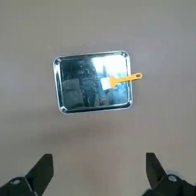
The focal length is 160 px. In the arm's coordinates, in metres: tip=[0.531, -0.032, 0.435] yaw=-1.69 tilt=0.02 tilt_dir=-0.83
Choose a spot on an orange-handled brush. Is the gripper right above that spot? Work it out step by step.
Orange-handled brush: pixel (118, 79)
Spot straight below the gripper: (106, 101)
Gap right in the picture ~ 0.047 m
Gap up in the picture ~ 0.079 m
Picture right, in the arm's axes = (cos(yaw), sin(yaw)) = (cos(-1.69), sin(-1.69)) = (-0.119, -0.993)
Picture up, in the arm's axes = (-sin(yaw), cos(yaw)) = (0.993, -0.119)
Move = gap right * picture right + gap up * picture up = 0.047 * (-0.119, -0.993) + 0.079 * (0.993, -0.119) = (0.073, -0.056) m
Goal = tip + move = (0.531, -0.032) + (0.073, -0.056) = (0.604, -0.088) m
Distance to move = sqrt(0.073**2 + (-0.056)**2) = 0.092 m
Lined up (within 0.02 m)? 0.092 >= 0.02, so no
